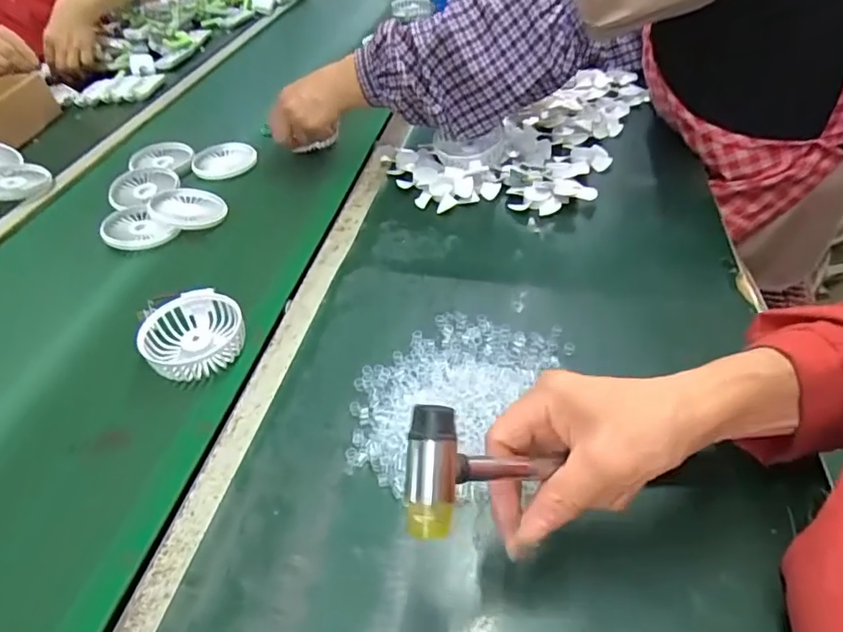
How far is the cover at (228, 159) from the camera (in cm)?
78.0
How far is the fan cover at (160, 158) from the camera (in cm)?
78.2
